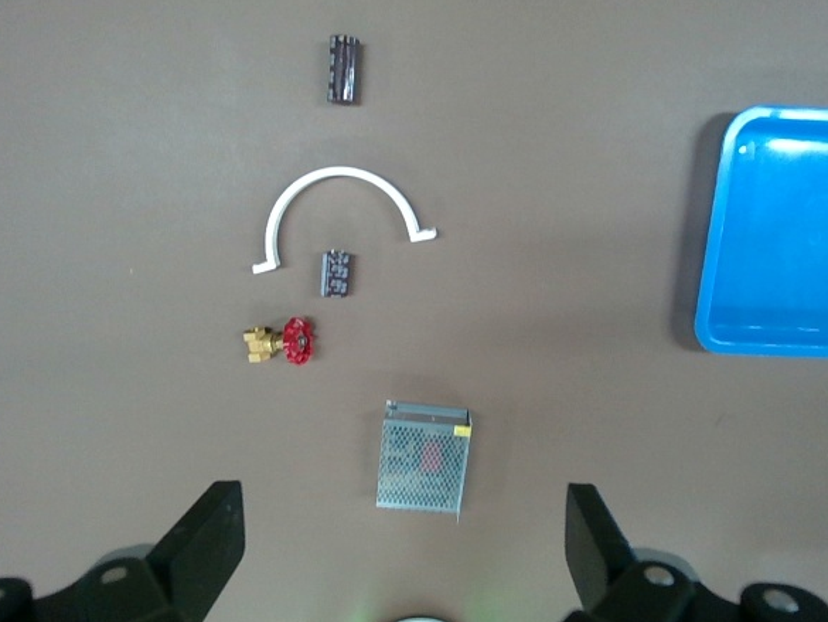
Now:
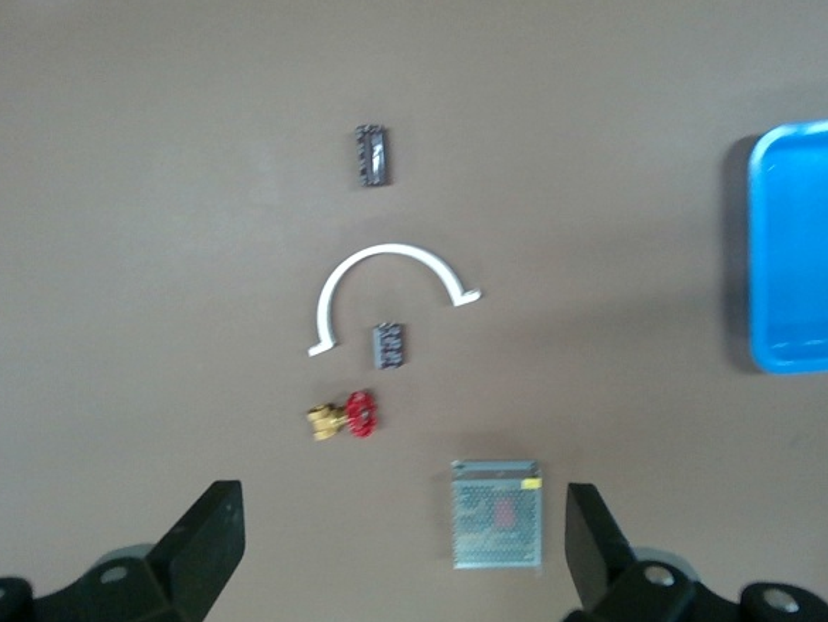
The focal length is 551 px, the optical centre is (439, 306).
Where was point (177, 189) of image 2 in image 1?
[126, 73]
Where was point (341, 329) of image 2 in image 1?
[289, 250]
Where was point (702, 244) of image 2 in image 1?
[665, 215]
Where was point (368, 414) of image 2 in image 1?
[306, 342]
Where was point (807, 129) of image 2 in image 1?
[783, 114]
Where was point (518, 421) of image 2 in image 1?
[458, 368]
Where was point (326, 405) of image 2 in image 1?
[263, 328]
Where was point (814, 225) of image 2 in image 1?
[774, 213]
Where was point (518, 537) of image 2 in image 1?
[441, 483]
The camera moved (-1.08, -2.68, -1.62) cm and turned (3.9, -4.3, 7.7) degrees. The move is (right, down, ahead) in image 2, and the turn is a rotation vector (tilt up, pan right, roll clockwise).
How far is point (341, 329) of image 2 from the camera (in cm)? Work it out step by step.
In image 1: (289, 250)
Lens distortion: small
With the camera's turn undone = (289, 250) rotated by (-3.9, 4.3, -7.7) degrees = (329, 306)
Disparity in y = 306 − 329 = -23 px
Pixels from centre = 306 − 306 = 0 px
Depth = (focal length × move down − pixels from centre × move ahead) ÷ disparity = (551 × (-2.68) − 0 × (-1.62)) ÷ (-23) = (-1476.68 − 0) ÷ (-23) = -1476.68 ÷ (-23) = 64.2 cm
